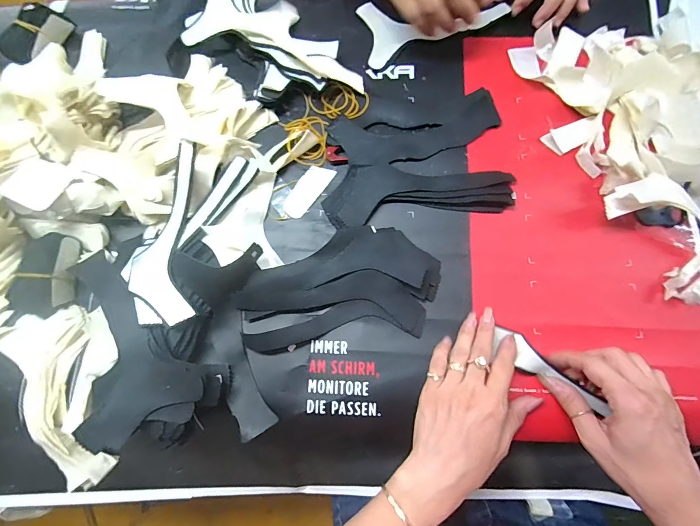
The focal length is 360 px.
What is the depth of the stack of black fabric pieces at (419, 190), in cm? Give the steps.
Endpoints: (323, 201), (515, 180)
Real span ≈ 20.6 cm
Span in pixels = √((515 − 323)² + (201 − 180)²) = 193 px
Depth = focal length × real span / span in pixels = 360 × 20.6 / 193 = 38.4 cm
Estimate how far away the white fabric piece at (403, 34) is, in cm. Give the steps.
Endpoints: (367, 63), (508, 6)
Real span ≈ 18.6 cm
Span in pixels = √((508 − 367)² + (63 − 6)²) = 152 px
Depth = focal length × real span / span in pixels = 360 × 18.6 / 152 = 44.1 cm
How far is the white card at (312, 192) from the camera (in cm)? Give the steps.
Endpoints: (325, 168), (287, 216)
Real span ≈ 6.8 cm
Span in pixels = √((325 − 287)² + (216 − 168)²) = 61 px
Depth = focal length × real span / span in pixels = 360 × 6.8 / 61 = 40.1 cm
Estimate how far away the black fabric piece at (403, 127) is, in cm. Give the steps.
Endpoints: (328, 136), (499, 119)
Real span ≈ 19.4 cm
Span in pixels = √((499 − 328)² + (136 − 119)²) = 172 px
Depth = focal length × real span / span in pixels = 360 × 19.4 / 172 = 40.6 cm
